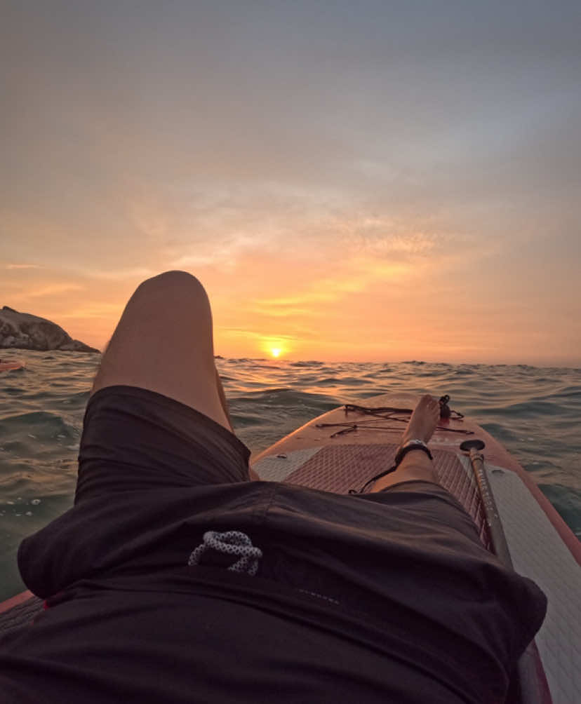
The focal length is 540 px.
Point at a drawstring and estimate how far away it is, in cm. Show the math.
Pixel: (229, 548)
Endpoints: (198, 545), (261, 557)
Span in the image = √((261 - 198)² + (557 - 545)²) = 64 px
True span ≈ 6.5 cm
Depth = focal length × true span / span in the image = 540 × 6.5 / 64 = 54.8 cm
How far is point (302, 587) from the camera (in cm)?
54.1
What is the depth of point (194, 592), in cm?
53.1
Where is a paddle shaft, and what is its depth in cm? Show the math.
Pixel: (490, 510)
Endpoints: (472, 448), (506, 566)
Span in the image = √((506 - 472)² + (566 - 448)²) = 123 px
True span ≈ 24.9 cm
Depth = focal length × true span / span in the image = 540 × 24.9 / 123 = 109.3 cm
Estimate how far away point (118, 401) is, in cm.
77.6
